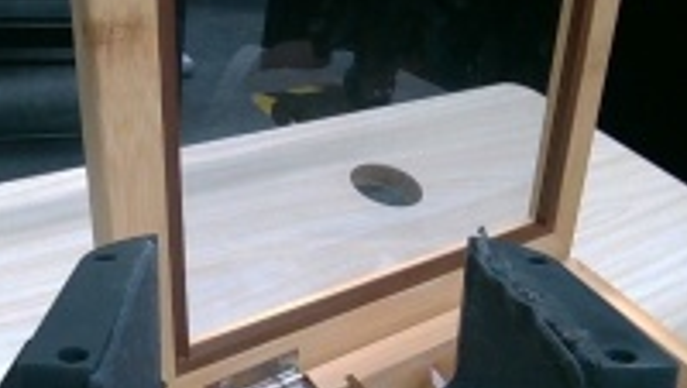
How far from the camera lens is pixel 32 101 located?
1.63 m

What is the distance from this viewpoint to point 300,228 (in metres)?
0.25

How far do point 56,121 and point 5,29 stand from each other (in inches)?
21.93

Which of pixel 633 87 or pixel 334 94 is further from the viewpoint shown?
pixel 633 87

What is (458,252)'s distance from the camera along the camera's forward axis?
0.31m

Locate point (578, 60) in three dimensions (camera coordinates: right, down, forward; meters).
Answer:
(0.093, -0.053, 0.318)

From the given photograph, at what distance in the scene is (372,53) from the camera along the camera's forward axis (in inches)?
9.77

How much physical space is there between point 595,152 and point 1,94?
139.6 centimetres

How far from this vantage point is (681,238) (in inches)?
21.60

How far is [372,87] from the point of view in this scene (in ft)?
0.83

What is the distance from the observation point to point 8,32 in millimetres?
1067

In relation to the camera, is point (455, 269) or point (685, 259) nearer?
point (455, 269)

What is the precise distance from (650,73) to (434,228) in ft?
3.08

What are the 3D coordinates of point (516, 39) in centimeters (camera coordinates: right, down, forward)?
(6.3, -5.7, 29.5)

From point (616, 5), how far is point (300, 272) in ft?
0.56

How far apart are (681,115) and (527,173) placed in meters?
0.85

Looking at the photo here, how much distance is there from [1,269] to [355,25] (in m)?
0.23

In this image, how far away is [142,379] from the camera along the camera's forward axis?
3.42 inches

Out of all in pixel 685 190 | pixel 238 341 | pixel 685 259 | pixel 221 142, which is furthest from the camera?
pixel 685 190

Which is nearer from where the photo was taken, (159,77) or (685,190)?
(159,77)

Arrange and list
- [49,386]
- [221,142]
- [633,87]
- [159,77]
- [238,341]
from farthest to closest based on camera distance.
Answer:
[633,87] → [238,341] → [221,142] → [159,77] → [49,386]

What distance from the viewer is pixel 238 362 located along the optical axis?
0.24 m

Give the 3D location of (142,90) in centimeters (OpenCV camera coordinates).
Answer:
(-5.1, -2.6, 18.7)
